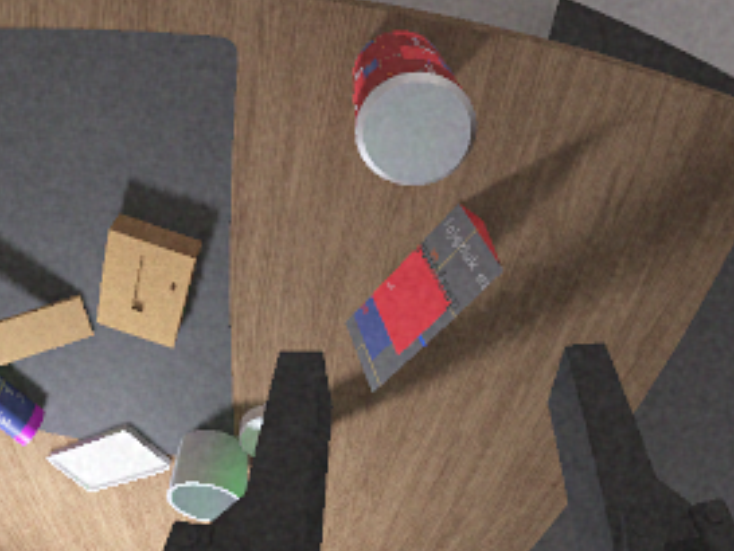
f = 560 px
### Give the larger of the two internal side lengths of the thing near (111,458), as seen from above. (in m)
0.16

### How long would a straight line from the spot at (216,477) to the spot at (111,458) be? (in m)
0.19

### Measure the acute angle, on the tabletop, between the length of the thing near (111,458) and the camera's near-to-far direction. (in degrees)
64

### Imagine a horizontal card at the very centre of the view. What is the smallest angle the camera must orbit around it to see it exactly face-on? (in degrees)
36

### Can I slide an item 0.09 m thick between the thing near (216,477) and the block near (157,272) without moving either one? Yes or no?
Yes

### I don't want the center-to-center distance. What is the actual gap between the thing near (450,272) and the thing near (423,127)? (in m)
0.09

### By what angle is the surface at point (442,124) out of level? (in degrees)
0

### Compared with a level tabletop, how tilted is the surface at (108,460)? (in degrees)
0

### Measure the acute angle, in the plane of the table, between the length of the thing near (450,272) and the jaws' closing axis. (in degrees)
50

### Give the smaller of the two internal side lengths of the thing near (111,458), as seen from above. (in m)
0.08

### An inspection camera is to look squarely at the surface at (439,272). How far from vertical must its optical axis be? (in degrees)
69

